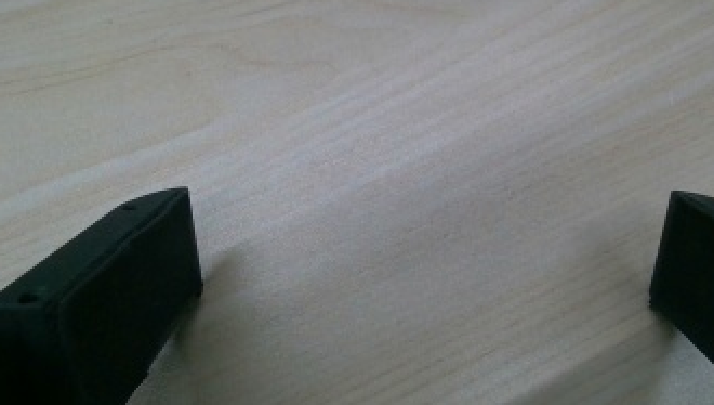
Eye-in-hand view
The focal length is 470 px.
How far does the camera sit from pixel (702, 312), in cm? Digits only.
7.0

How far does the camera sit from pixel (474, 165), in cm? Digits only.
10.9

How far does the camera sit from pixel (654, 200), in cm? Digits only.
10.3

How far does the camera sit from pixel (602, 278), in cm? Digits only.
9.7

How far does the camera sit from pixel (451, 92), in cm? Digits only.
11.8

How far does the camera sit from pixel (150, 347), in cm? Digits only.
7.3

